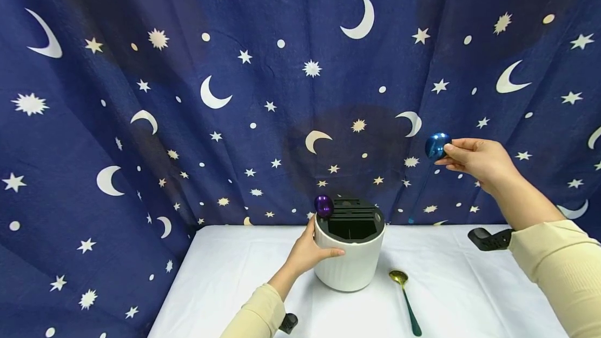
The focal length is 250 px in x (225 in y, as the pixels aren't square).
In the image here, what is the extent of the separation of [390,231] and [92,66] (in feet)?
2.736

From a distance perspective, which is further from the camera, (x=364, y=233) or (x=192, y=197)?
(x=192, y=197)

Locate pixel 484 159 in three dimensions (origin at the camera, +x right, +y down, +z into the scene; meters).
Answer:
(0.262, -0.015, 0.375)

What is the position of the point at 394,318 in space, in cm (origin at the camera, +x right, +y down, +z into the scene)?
(20.4, 36.3, 55.1)

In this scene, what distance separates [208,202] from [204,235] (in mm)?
121

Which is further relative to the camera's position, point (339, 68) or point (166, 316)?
point (166, 316)

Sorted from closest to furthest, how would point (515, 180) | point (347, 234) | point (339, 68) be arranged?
point (515, 180) < point (339, 68) < point (347, 234)

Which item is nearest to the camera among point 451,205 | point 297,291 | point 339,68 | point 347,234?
point 339,68

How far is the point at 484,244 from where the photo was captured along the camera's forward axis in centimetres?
36.3

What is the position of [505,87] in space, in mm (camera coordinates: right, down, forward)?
(405, -179, 527)

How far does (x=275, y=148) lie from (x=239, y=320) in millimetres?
393

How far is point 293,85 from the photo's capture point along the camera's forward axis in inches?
19.35

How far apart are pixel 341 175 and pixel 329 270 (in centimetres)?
25.2

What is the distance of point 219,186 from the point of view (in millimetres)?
707

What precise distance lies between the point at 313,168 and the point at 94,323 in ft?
1.801

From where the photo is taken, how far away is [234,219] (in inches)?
31.39

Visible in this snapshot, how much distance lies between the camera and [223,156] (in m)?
0.599

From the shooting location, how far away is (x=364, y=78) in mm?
498

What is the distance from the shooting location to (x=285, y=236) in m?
0.772

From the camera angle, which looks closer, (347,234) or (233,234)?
(347,234)

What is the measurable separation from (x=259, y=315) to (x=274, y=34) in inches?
19.77

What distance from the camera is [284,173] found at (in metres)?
0.660

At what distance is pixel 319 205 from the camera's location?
0.541 metres
